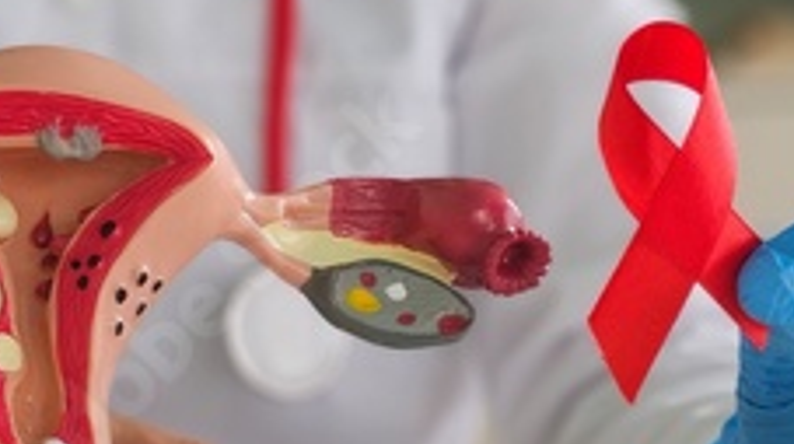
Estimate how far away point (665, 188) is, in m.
0.610
